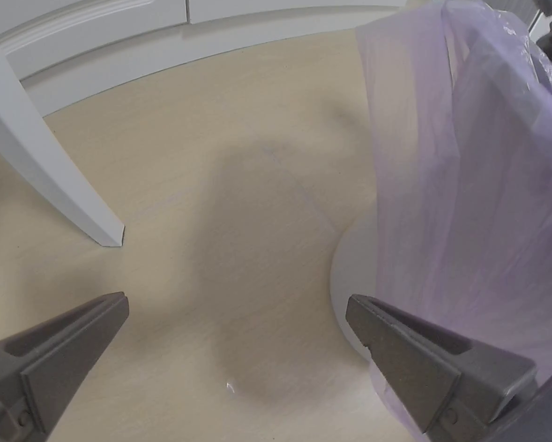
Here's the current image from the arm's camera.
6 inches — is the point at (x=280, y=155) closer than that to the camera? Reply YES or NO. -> NO
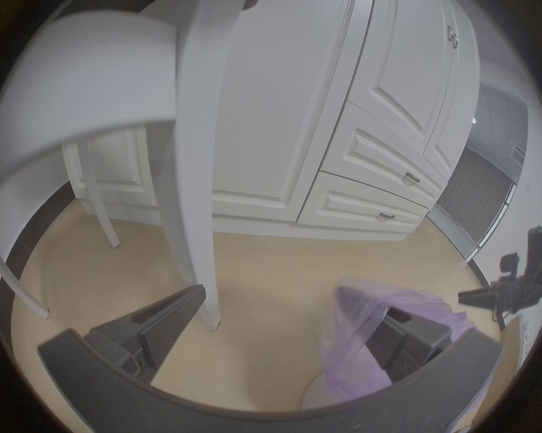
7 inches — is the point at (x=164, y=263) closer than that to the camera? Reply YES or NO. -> NO
